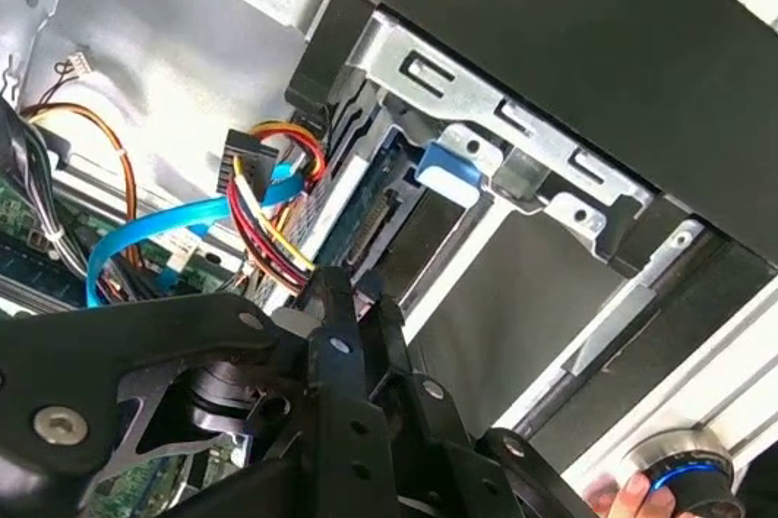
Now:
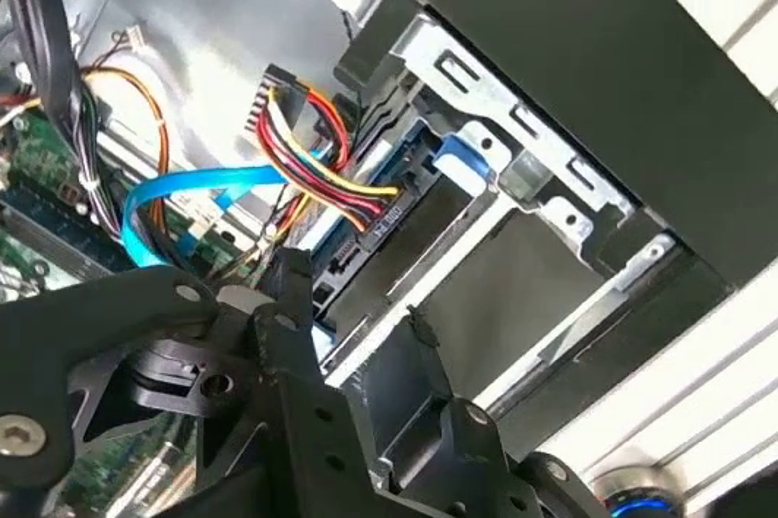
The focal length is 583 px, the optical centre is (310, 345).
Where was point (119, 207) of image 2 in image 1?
[89, 252]
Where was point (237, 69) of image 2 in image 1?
[195, 81]
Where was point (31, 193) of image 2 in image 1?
[0, 246]
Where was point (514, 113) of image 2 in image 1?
[499, 111]
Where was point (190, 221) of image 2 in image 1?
[168, 253]
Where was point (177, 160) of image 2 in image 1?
[147, 186]
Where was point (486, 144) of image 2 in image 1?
[472, 147]
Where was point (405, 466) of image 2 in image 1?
out of view
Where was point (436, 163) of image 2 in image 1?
[419, 177]
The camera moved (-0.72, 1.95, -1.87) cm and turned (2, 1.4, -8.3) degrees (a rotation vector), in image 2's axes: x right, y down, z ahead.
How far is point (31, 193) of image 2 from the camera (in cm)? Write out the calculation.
In image 1: (0, 246)
Lens distortion: small
Without the rotation = (0, 246) rotated by (-2, -1.4, 8.3) degrees = (0, 221)
Shift in x = 0 - 31 = -31 px
Pixels from centre = 0 - 310 = -310 px
Depth = (focal length * move right - pixels from centre * move ahead) / shift = (583 * (-0.72) - (-310) * (-1.87)) / (-31) = (-419.76 - 579.7) / (-31) = -999.46 / (-31) = 32.2 cm
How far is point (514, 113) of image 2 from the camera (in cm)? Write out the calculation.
In image 1: (499, 111)
Lens distortion: small
Without the rotation = (499, 111) rotated by (-2, -1.4, 8.3) degrees = (511, 164)
Shift in y = 164 - 113 = 51 px
Pixels from centre = 164 - 345 = -181 px
Depth = (focal length * move down - pixels from centre * move ahead) / shift = (583 * 1.95 - (-181) * (-1.87)) / 51 = (1136.85 - 338.47) / 51 = 798.38 / 51 = 15.7 cm
